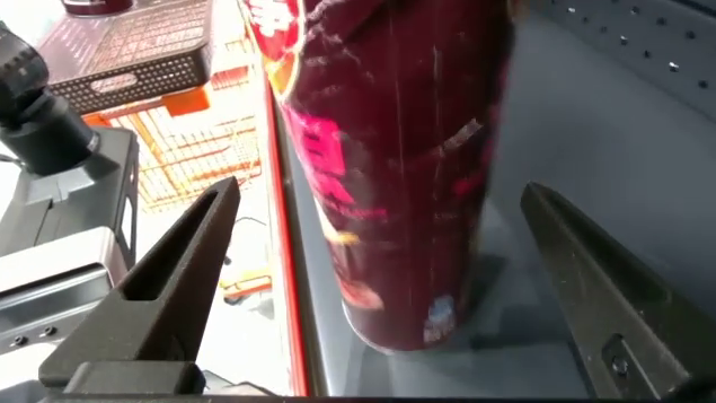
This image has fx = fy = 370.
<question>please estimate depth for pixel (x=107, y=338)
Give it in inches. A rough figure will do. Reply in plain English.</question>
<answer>In this image, the depth of pixel (x=107, y=338) is roughly 3 in.</answer>
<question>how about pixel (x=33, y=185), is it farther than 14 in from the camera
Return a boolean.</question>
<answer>True</answer>
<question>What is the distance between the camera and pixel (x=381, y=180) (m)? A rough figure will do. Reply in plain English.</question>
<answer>Pixel (x=381, y=180) appears at a camera distance of 0.09 m.</answer>
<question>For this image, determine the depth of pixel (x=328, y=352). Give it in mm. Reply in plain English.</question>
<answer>From where the picture was taken, pixel (x=328, y=352) is about 191 mm away.</answer>
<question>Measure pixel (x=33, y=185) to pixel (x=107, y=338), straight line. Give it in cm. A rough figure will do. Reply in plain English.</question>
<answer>The vector from pixel (x=33, y=185) to pixel (x=107, y=338) has a length of 52 cm.</answer>
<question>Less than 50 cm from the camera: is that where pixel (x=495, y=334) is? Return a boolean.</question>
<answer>True</answer>
